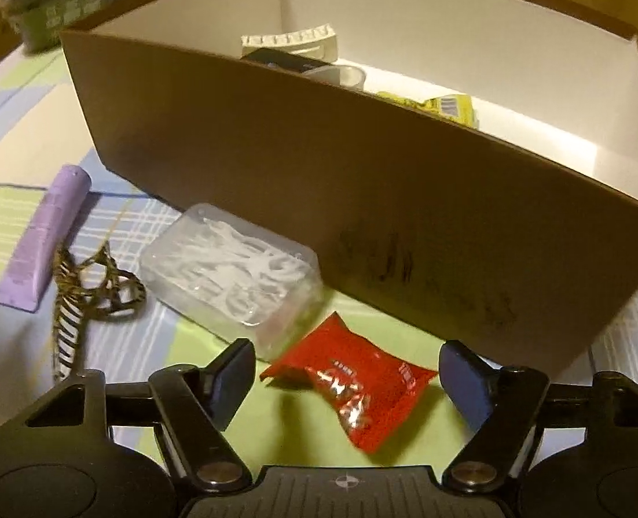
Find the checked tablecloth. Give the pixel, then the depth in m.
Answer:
(137, 347), 0.214 m

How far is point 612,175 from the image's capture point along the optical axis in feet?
0.742

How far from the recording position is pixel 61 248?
243mm

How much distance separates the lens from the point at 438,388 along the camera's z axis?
195 mm

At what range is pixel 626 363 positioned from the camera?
0.634 feet

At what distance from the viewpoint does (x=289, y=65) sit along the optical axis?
0.309 m

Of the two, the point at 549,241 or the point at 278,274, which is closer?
the point at 549,241

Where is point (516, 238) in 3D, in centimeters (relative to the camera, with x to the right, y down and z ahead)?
(7.0, -0.7, 14.2)

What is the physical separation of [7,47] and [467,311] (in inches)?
60.28

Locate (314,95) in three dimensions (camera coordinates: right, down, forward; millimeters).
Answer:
(-2, -59, 149)

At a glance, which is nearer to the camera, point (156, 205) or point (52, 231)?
point (52, 231)

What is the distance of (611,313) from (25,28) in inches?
28.41

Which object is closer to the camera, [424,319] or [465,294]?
[465,294]

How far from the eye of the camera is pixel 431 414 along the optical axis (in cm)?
18.7

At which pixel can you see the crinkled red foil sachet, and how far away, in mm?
[355,384], 168 mm

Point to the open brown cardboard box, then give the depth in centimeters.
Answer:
[406,215], 16.6 centimeters

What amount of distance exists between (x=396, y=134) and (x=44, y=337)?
0.222 meters

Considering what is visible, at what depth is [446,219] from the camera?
15.6 cm

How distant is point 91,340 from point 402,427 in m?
0.171

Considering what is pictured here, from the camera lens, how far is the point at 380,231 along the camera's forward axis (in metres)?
0.181
